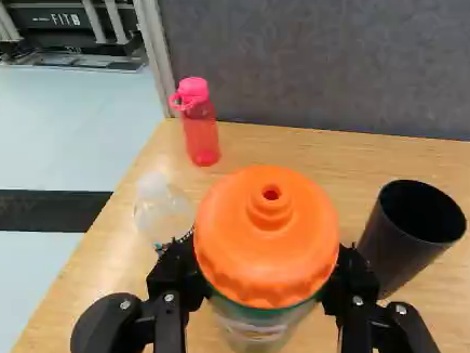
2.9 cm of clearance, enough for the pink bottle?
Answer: No.
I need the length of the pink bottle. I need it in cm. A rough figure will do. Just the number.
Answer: 17
